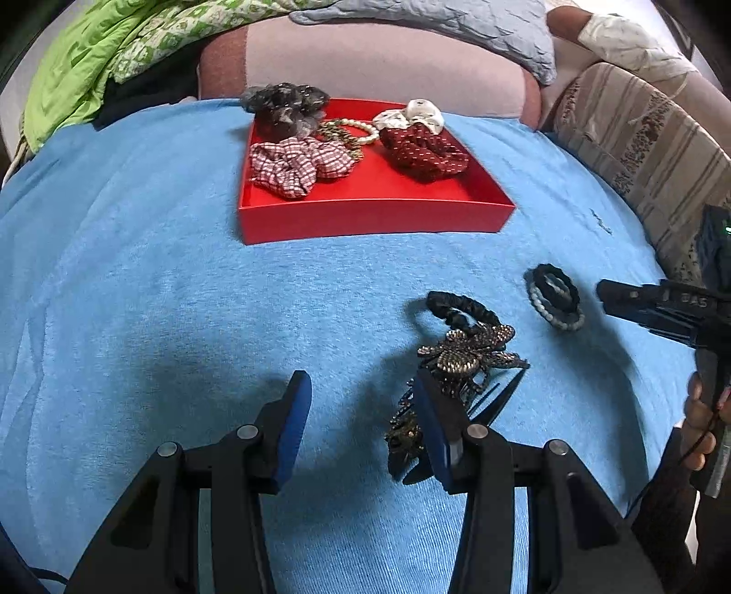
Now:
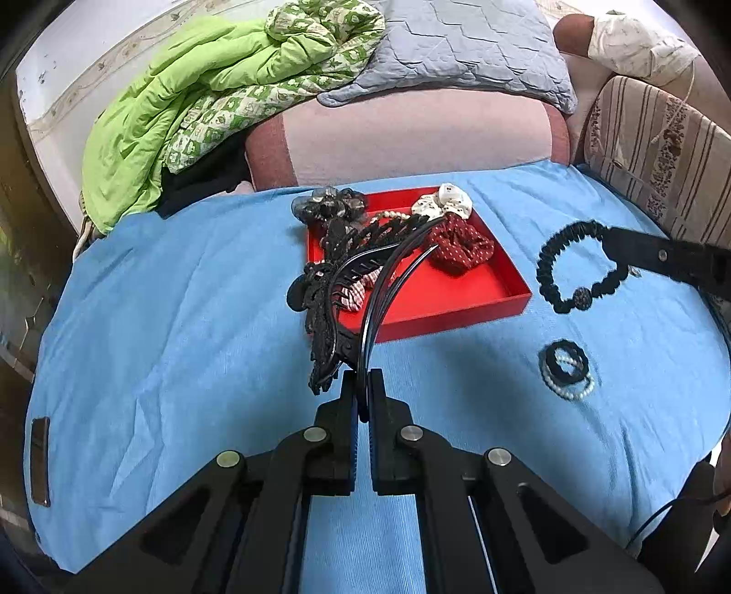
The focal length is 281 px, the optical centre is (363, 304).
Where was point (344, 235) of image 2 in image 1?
moved
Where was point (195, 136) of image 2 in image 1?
[150, 42]
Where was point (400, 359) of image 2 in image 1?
[358, 257]
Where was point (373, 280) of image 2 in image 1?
[326, 167]
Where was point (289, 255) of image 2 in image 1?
[226, 152]
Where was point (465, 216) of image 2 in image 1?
[435, 131]
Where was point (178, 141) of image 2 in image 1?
[132, 49]
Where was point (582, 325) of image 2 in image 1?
[563, 261]
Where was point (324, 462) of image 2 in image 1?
on the gripper
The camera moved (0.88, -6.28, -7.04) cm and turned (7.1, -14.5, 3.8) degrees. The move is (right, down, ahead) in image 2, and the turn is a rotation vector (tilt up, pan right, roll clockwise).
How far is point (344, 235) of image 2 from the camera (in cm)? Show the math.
In image 1: it moved, so can't triangulate
Depth by eye ≈ 13.3 cm
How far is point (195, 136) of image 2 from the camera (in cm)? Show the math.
In image 1: (150, 42)
Lens distortion: too large to triangulate
Depth by eye ≈ 42.5 cm
